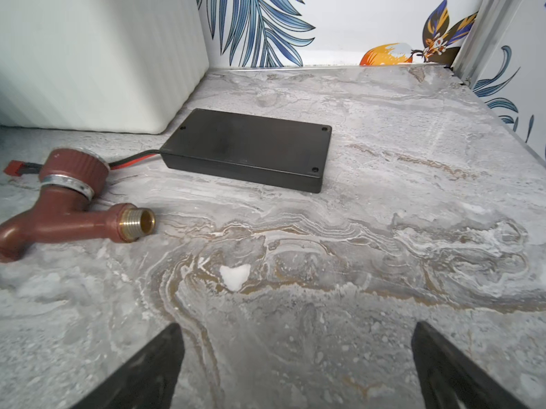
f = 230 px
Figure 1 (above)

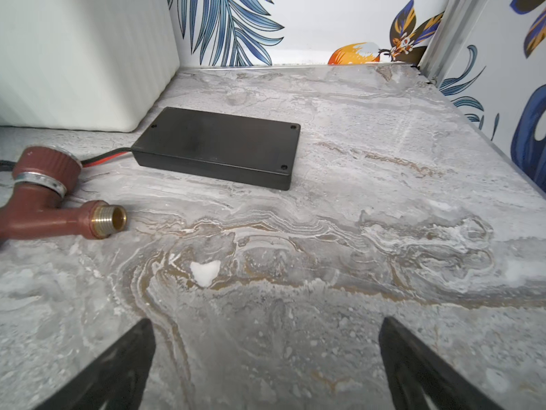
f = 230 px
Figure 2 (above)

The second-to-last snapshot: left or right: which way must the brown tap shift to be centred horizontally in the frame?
Right.
